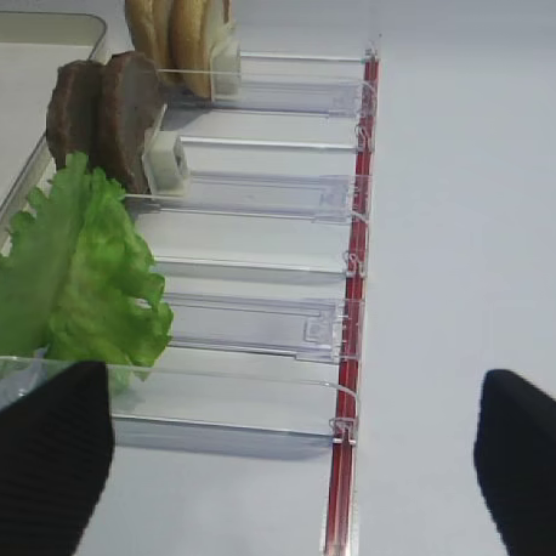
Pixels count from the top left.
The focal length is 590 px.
L/R offset to the lettuce near (71, 285) from the tips? Answer in a sentence.
The TCP must translate sideways to align with the lettuce near (71, 285), by 0.112 m left.
How far does the hand need to go straight ahead to be even with the lettuce near (71, 285)? Answer in a sentence.
The gripper's remaining advance to be level with the lettuce near (71, 285) is 0.165 m.
